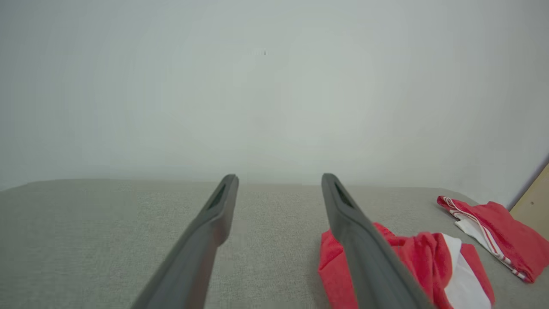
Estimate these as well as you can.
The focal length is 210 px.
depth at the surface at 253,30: 45.6 cm
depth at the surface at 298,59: 50.3 cm
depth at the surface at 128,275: 20.7 cm
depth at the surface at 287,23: 46.5 cm
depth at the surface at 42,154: 45.3 cm
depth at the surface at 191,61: 45.2 cm
